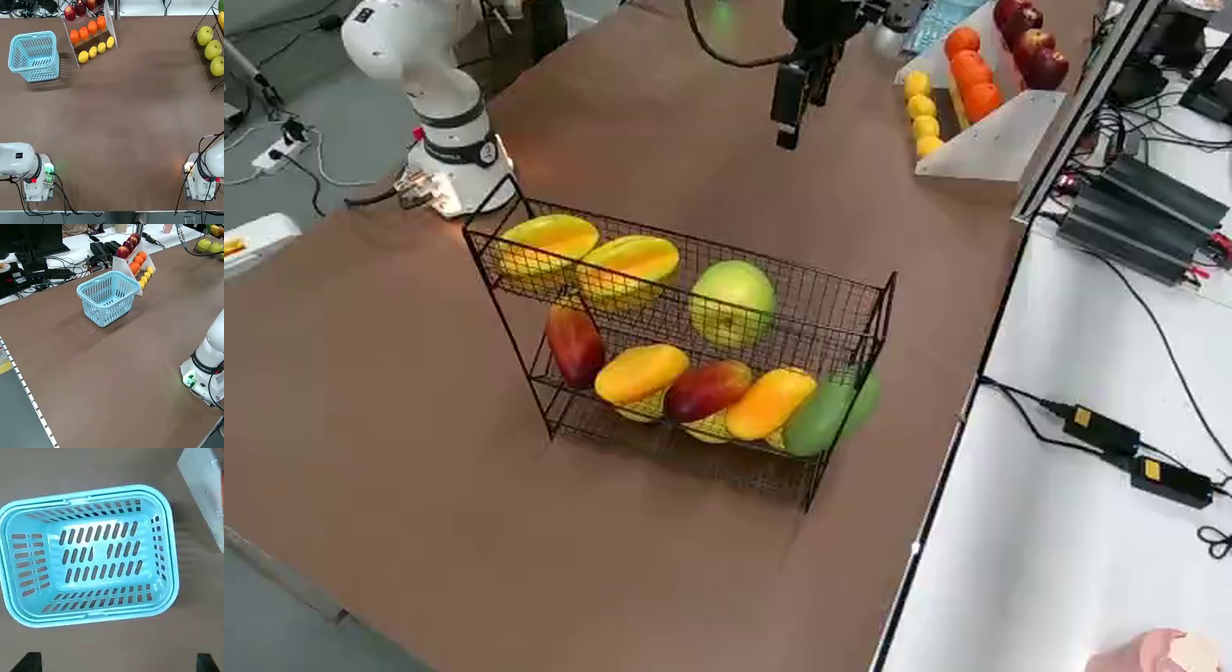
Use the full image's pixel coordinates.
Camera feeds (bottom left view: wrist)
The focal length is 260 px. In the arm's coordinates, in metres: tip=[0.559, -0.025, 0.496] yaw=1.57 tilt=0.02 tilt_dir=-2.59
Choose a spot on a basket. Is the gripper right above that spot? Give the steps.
Basket: pixel (87, 496)
Going straight down, the gripper lands at: (137, 571)
Offset right in the picture ≈ -0.083 m
Offset up in the picture ≈ 0.149 m
Picture right, in the arm's axes = (cos(yaw), sin(yaw)) = (cos(1.57), sin(1.57)) = (0.001, 1.000)
Picture up, in the arm's axes = (-sin(yaw), cos(yaw)) = (-1.000, 0.001)
Move = offset right × picture right + offset up × picture up = -0.083 × (0.001, 1.000) + 0.149 × (-1.000, 0.001) = (-0.149, -0.083) m
Target = tip + move = (0.559, -0.025) + (-0.149, -0.083) = (0.410, -0.108) m
Distance to move = √((-0.149)² + (-0.083)²) = 0.171 m
Lined up (within 0.02 m)? 0.171 ≥ 0.02, so no
